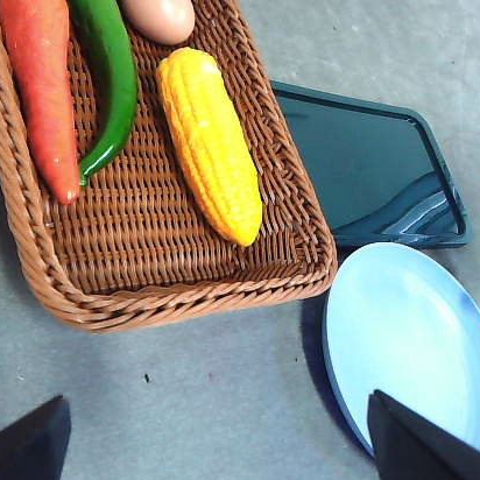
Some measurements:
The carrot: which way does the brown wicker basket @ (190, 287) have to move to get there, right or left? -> left
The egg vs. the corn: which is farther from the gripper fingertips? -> the egg
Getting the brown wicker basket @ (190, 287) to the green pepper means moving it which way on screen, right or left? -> left
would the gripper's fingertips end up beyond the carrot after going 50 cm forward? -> yes
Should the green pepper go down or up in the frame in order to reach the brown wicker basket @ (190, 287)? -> down
